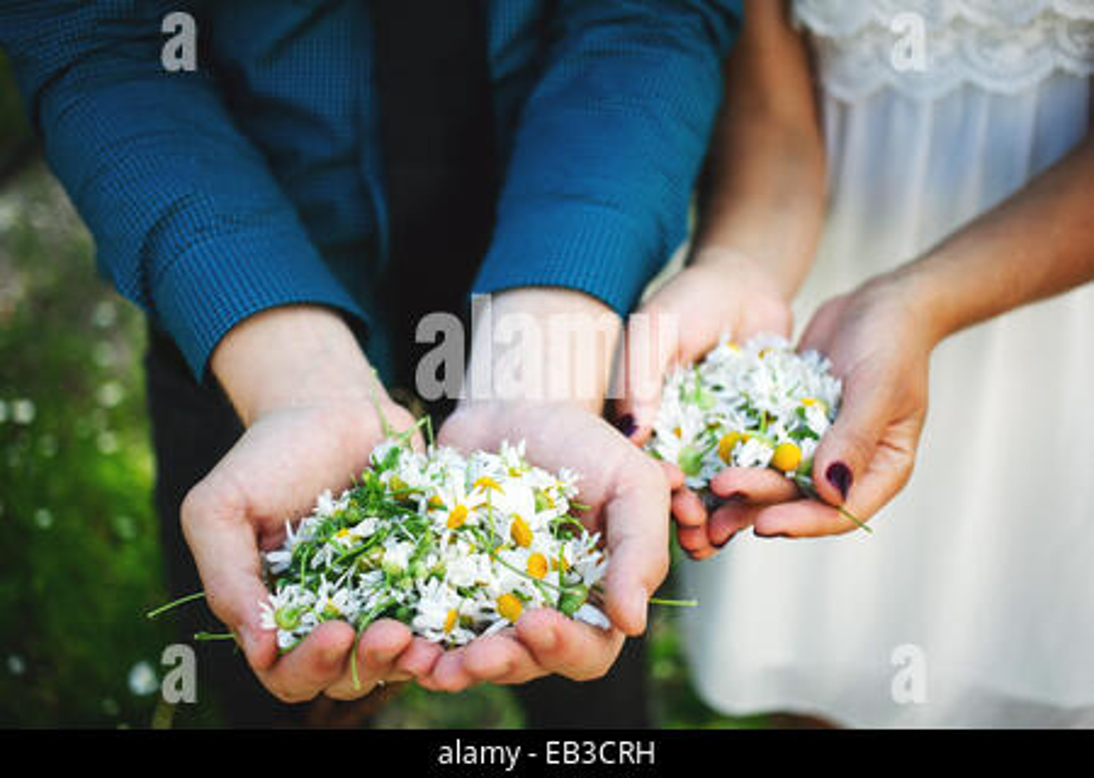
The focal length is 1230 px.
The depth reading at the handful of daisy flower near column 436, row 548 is 59 cm.
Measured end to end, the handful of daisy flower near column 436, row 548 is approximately 16 cm.
